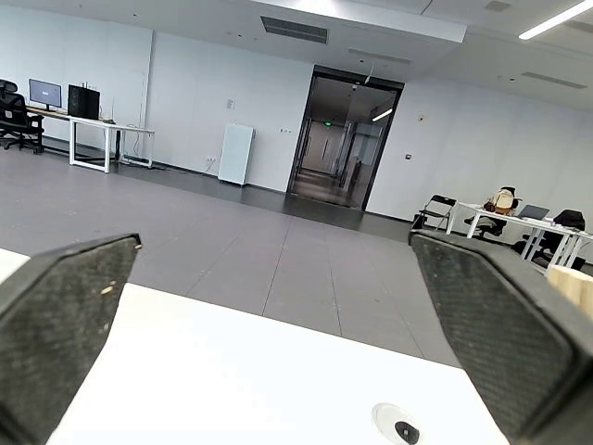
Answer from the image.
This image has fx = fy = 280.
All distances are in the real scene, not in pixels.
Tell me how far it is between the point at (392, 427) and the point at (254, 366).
about 178 millimetres
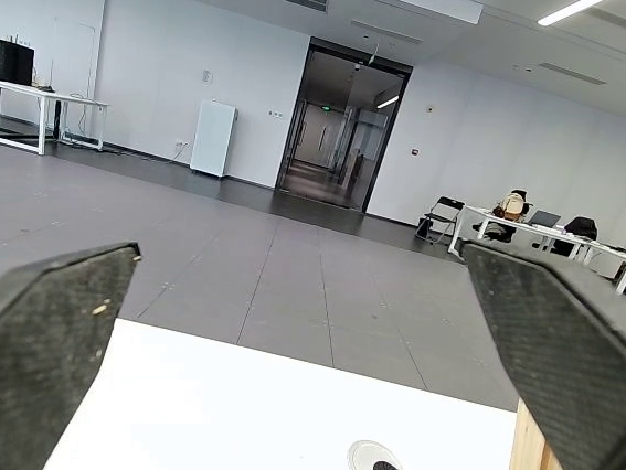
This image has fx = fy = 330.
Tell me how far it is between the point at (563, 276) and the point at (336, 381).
about 429 millimetres
